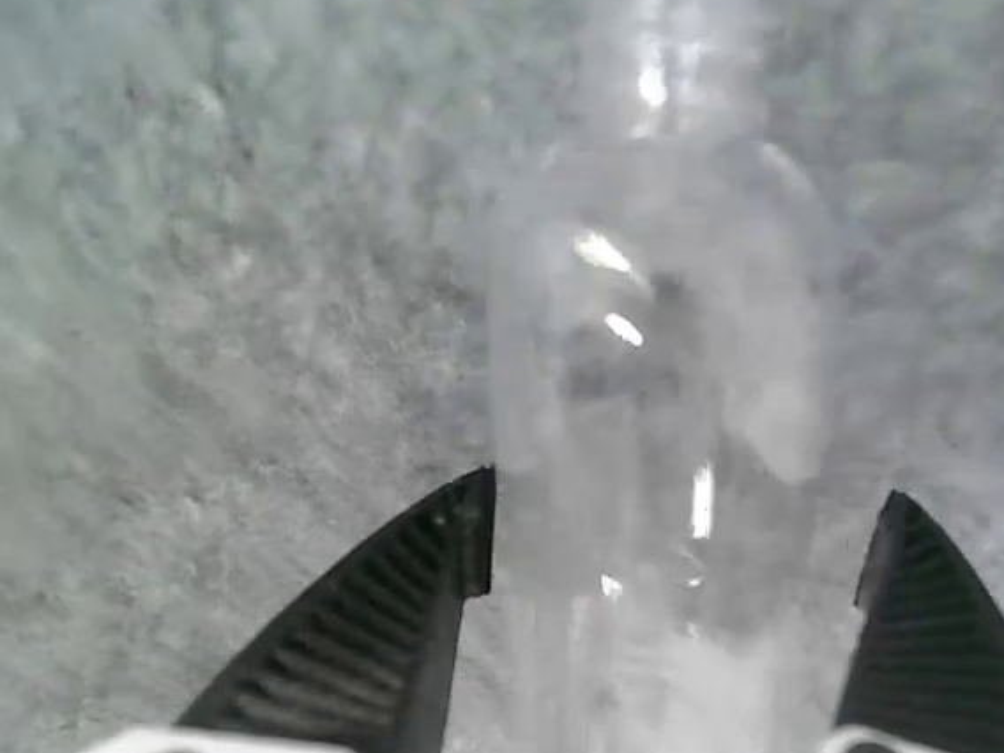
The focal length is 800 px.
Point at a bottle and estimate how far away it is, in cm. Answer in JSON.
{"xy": [661, 250], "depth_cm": 11.4}
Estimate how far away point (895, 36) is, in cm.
10.8
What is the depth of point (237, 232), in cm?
11.7
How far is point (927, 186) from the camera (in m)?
0.117
